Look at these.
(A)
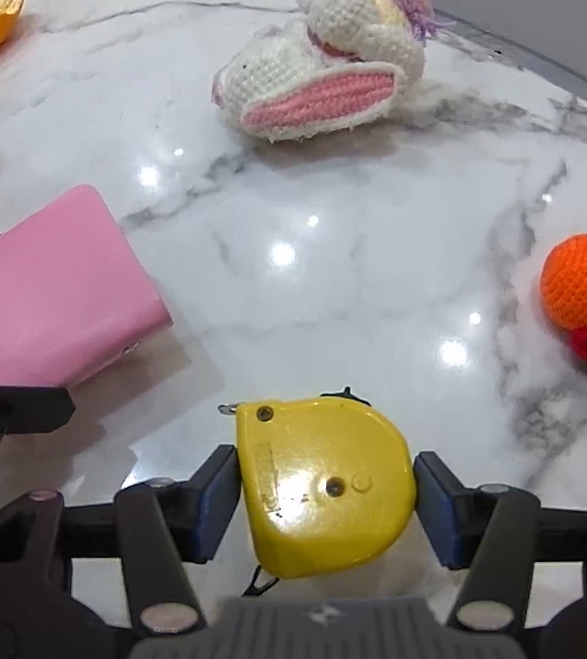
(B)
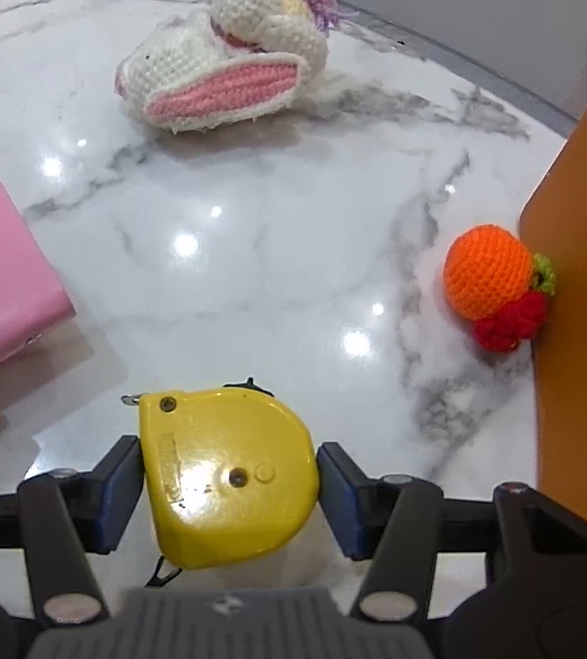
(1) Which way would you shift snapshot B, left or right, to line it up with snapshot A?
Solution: right
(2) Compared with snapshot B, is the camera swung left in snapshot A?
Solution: yes
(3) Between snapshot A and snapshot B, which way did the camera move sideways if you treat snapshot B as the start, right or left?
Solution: left
